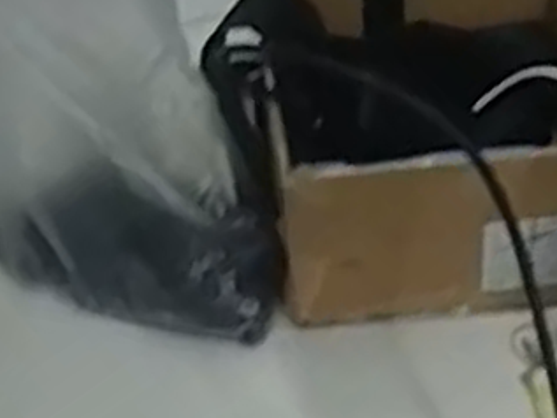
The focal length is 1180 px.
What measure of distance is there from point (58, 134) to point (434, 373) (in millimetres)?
234

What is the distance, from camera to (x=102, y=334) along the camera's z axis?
2.054 feet

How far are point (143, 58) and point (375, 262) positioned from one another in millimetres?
159

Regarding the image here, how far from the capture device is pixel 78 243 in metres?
0.643

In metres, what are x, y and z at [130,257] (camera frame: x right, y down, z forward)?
(-0.078, 0.025, 0.625)

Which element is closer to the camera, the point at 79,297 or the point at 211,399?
the point at 211,399

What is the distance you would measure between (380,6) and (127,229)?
212 millimetres

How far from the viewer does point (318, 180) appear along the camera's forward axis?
551 millimetres

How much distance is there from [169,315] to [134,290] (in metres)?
0.025

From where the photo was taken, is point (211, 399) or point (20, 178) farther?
point (20, 178)

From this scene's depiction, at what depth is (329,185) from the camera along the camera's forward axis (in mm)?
553

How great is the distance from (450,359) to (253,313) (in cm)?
10.3

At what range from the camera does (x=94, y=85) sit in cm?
62.5

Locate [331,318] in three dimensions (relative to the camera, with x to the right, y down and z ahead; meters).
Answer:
(0.027, 0.057, 0.609)

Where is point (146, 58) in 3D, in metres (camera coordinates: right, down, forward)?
(-0.068, -0.077, 0.609)

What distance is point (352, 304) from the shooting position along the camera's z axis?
0.606 meters

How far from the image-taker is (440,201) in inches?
22.28

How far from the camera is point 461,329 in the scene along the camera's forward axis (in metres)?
0.598

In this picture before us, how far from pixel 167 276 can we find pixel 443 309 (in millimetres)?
145

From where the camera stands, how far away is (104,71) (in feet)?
2.045
